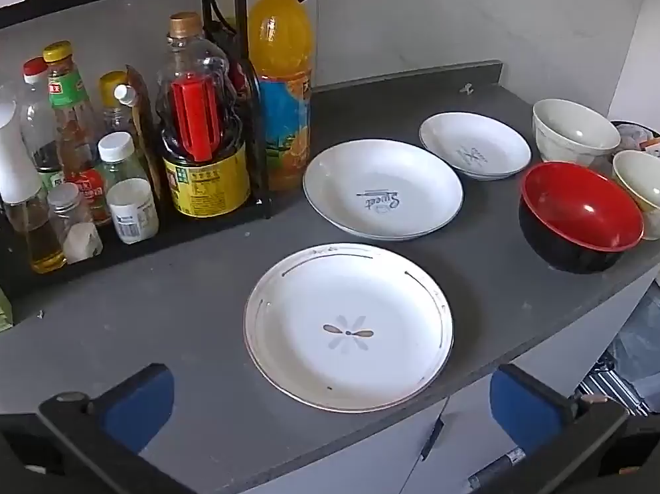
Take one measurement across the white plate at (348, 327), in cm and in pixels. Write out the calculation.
Real size ≈ 19.8 cm
Edges: (244, 327), (452, 327)
Size in pixels = 452 - 244 = 208 px
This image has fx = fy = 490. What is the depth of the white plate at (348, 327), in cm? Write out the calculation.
Distance = focal length * real size / size in pixels = 490 * 19.8 / 208 = 46.6 cm
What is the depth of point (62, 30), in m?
0.515
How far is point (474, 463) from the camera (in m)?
0.905
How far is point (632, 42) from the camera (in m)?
1.104
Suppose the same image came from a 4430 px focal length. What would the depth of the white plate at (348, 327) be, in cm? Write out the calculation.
Distance = focal length * real size / size in pixels = 4430 * 19.8 / 208 = 421.7 cm
